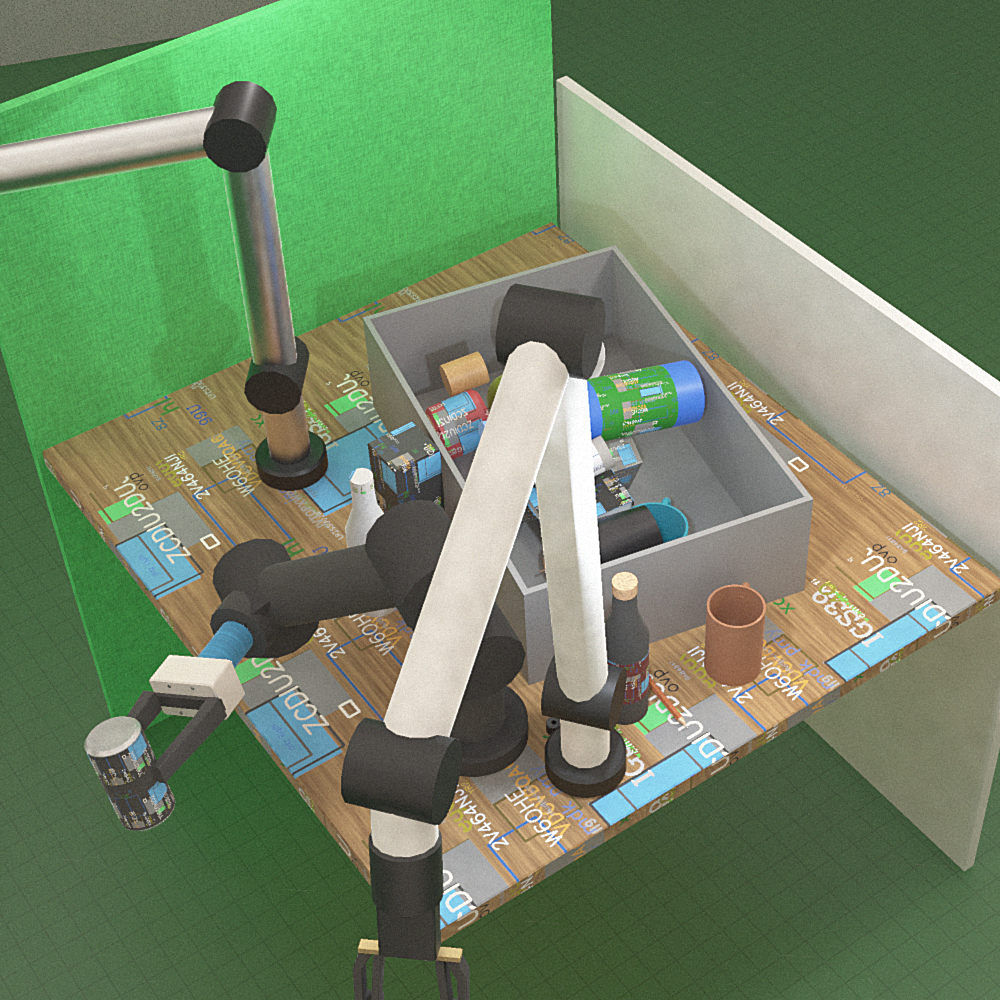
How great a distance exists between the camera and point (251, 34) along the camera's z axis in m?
2.570

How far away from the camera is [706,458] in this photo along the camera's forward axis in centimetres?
267.6

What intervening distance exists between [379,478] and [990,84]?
8.850 ft

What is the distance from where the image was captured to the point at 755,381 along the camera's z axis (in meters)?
2.866

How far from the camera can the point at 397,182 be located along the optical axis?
2879mm

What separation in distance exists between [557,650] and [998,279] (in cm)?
228.1

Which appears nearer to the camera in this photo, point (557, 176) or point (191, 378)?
point (191, 378)

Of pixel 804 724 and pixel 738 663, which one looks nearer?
pixel 738 663

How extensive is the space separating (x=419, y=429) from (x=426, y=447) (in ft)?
0.123

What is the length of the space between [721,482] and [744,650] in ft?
1.225

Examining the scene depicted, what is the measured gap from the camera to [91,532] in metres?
2.922

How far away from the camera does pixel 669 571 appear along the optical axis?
7.763 feet

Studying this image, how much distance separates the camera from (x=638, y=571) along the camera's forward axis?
7.685 ft

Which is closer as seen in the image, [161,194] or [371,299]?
[161,194]

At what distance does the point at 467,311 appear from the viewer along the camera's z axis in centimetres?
275.1

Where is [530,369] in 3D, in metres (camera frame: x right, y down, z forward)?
(0.028, -0.118, 1.695)

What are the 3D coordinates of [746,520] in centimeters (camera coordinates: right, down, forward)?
(31.1, 2.6, 236.2)
